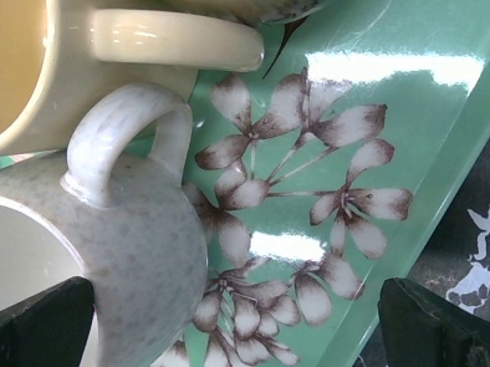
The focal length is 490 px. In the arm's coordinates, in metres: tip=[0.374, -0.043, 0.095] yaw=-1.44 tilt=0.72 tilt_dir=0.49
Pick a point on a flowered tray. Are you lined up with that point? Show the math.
Flowered tray: at (333, 154)
Spot straight below the gripper: (290, 233)
Offset right in the picture ≈ 0.018 m
Offset up in the picture ≈ 0.035 m
Picture right, in the arm's axes = (cos(yaw), sin(yaw)) = (cos(-1.44), sin(-1.44)) = (0.130, -0.991)
Picture up, in the arm's axes = (-sin(yaw), cos(yaw)) = (0.991, 0.130)
Move = offset right × picture right + offset up × picture up = 0.018 × (0.130, -0.991) + 0.035 × (0.991, 0.130) = (0.037, -0.013) m
Goal = tip + move = (0.374, -0.043) + (0.037, -0.013) = (0.411, -0.056) m
Length of the move = √(0.037² + (-0.013)²) = 0.039 m
Lined up (within 0.02 m)? 0.039 ≥ 0.02, so no
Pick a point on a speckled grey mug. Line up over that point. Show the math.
Speckled grey mug: at (105, 217)
Spot straight below the gripper: (290, 233)
Offset right in the picture ≈ -0.045 m
Offset up in the picture ≈ 0.018 m
Picture right, in the arm's axes = (cos(yaw), sin(yaw)) = (cos(-1.44), sin(-1.44)) = (0.130, -0.991)
Picture up, in the arm's axes = (-sin(yaw), cos(yaw)) = (0.991, 0.130)
Move = offset right × picture right + offset up × picture up = -0.045 × (0.130, -0.991) + 0.018 × (0.991, 0.130) = (0.012, 0.047) m
Goal = tip + move = (0.374, -0.043) + (0.012, 0.047) = (0.386, 0.004) m
Length of the move = √(0.012² + 0.047²) = 0.049 m
Lined up already (within 0.02 m)? 0.049 ≥ 0.02, so no
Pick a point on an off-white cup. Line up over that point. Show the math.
Off-white cup: at (0, 30)
Spot straight below the gripper: (290, 233)
Offset right in the picture ≈ -0.114 m
Offset up in the picture ≈ 0.086 m
Picture right, in the arm's axes = (cos(yaw), sin(yaw)) = (cos(-1.44), sin(-1.44)) = (0.130, -0.991)
Picture up, in the arm's axes = (-sin(yaw), cos(yaw)) = (0.991, 0.130)
Move = offset right × picture right + offset up × picture up = -0.114 × (0.130, -0.991) + 0.086 × (0.991, 0.130) = (0.070, 0.124) m
Goal = tip + move = (0.374, -0.043) + (0.070, 0.124) = (0.444, 0.081) m
Length of the move = √(0.070² + 0.124²) = 0.142 m
Lined up already (within 0.02 m)? 0.142 ≥ 0.02, so no
